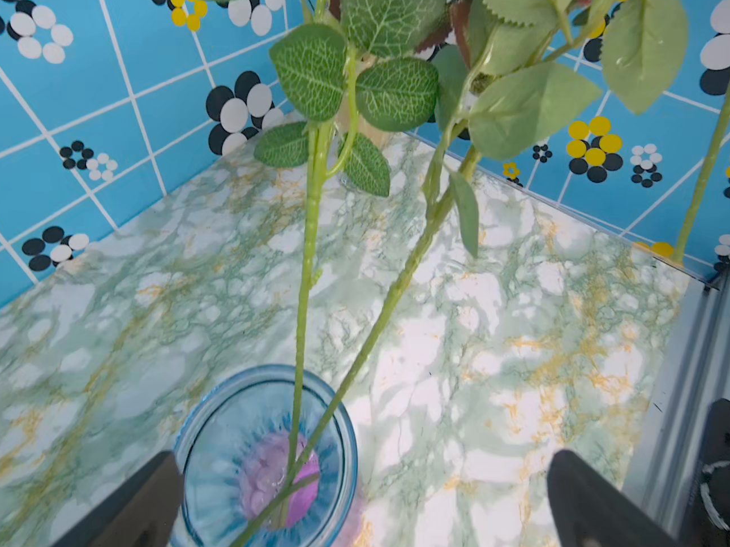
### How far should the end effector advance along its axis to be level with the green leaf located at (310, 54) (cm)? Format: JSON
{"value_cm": 8.5}

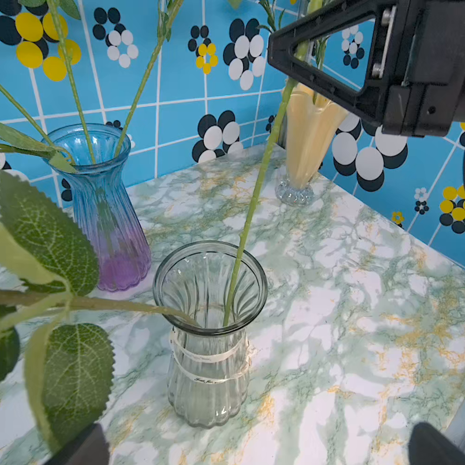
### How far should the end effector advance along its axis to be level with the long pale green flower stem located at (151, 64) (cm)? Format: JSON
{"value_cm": 36.7}

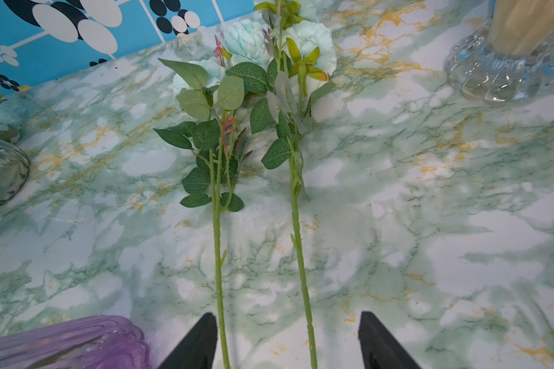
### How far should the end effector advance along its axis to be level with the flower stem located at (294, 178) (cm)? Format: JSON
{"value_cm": 13.7}

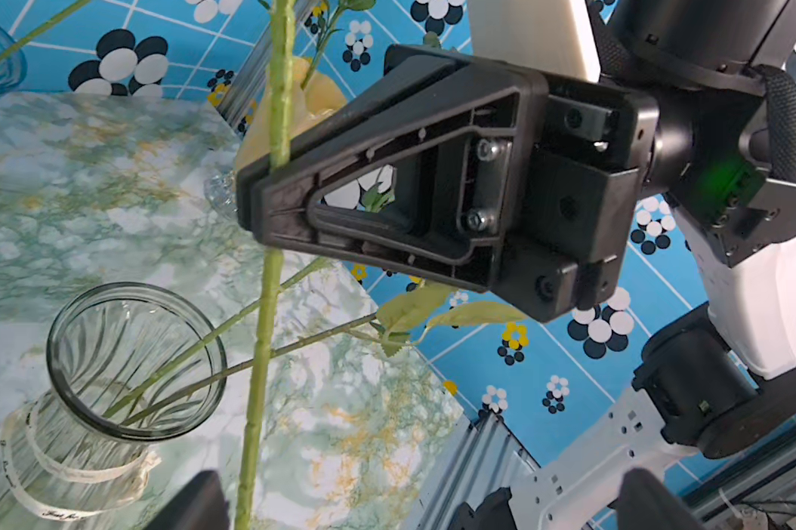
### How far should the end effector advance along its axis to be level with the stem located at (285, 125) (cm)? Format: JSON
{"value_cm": 5.8}

